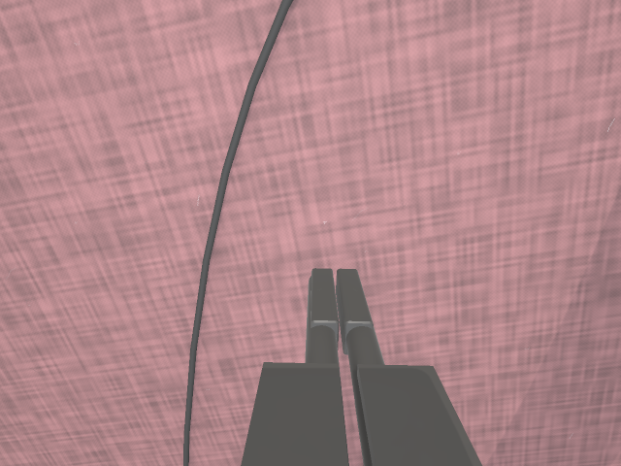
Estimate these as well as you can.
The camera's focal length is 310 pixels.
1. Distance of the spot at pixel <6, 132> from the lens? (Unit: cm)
16.8
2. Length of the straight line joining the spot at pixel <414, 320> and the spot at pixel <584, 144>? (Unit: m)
0.136
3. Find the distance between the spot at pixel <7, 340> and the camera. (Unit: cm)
21.5
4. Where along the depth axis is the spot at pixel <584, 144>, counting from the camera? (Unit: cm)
16.3
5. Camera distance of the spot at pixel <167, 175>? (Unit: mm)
174
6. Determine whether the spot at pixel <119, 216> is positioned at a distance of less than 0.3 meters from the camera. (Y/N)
Y
